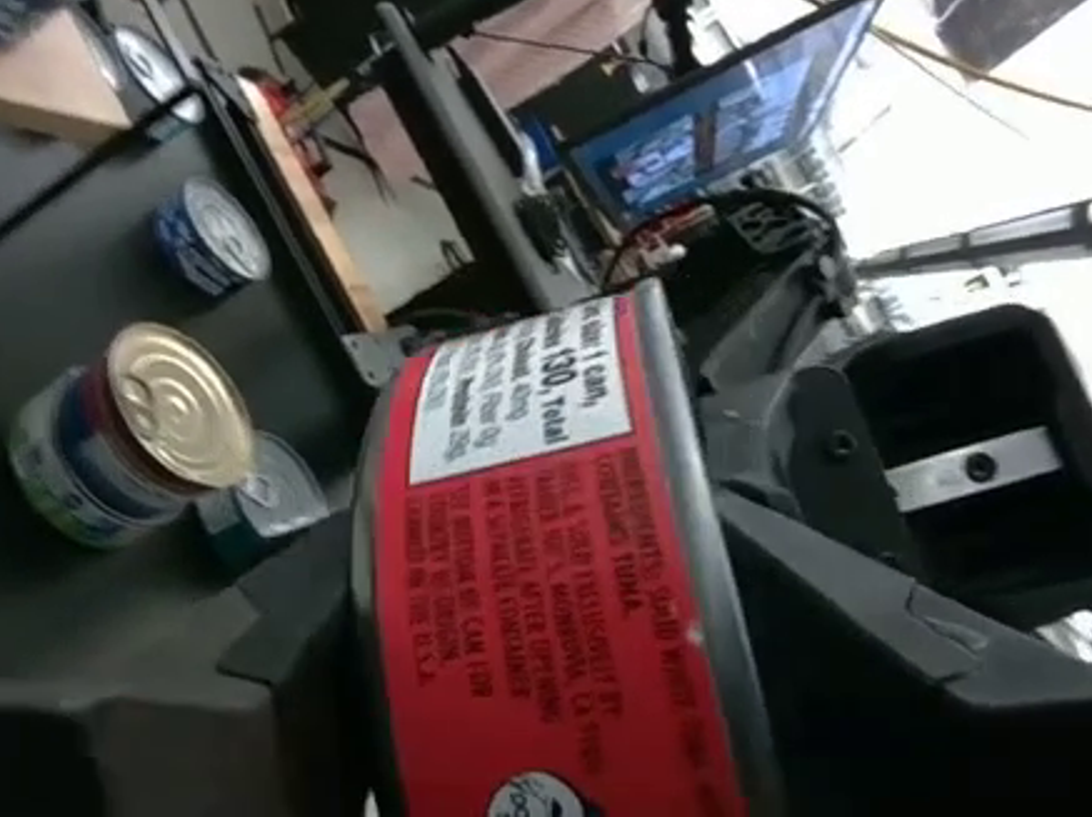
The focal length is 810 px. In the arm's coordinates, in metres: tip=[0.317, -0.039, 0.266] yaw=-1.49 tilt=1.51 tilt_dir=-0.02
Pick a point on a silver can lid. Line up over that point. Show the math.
Silver can lid: pixel (178, 401)
Going straight down, the gripper lands: left of the image
Offset right in the image ≈ 0.024 m
Offset up in the image ≈ 0.244 m
Image right, in the arm's axes = (cos(yaw), sin(yaw)) = (cos(-1.49), sin(-1.49)) = (0.081, -0.997)
Image up, in the arm's axes = (-sin(yaw), cos(yaw)) = (0.997, 0.081)
Move = offset right * image right + offset up * image up = 0.024 * (0.081, -0.997) + 0.244 * (0.997, 0.081) = (0.245, -0.004) m
New position = tip + move = (0.317, -0.039) + (0.245, -0.004) = (0.562, -0.043) m
Length of the move = sqrt(0.245^2 + (-0.004)^2) = 0.245 m
Lined up before moving (within 0.02 m)? 0.245 >= 0.02, so no
